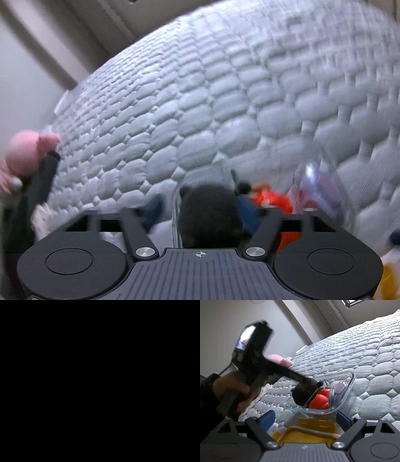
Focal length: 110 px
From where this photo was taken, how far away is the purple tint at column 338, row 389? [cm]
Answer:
approx. 22.1 cm
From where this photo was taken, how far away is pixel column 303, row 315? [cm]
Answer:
approx. 174.1 cm
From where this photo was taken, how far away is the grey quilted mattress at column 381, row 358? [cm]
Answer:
approx. 30.2 cm
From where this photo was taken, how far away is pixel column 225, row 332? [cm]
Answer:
approx. 116.7 cm
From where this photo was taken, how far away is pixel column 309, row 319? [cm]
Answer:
approx. 183.2 cm
